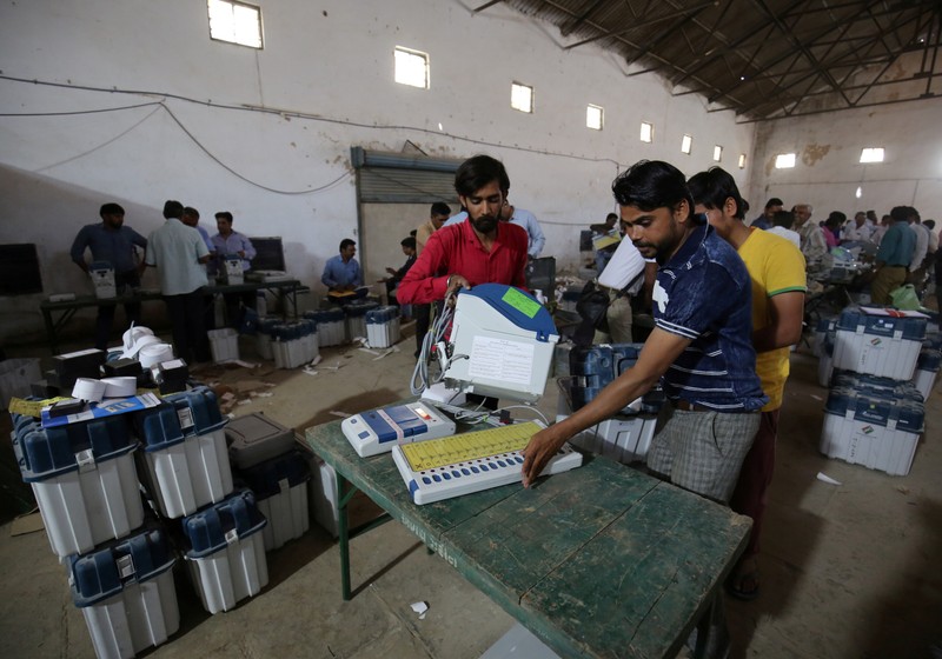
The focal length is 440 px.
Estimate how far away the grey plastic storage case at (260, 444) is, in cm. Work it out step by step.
Edge pixels: (228, 450), (293, 431)
True span ≈ 32.9 cm
Span in pixels = √((293 - 228)² + (450 - 431)²) = 68 px
Distance = focal length · true span / span in pixels = 440 · 32.9 / 68 = 212.9 cm
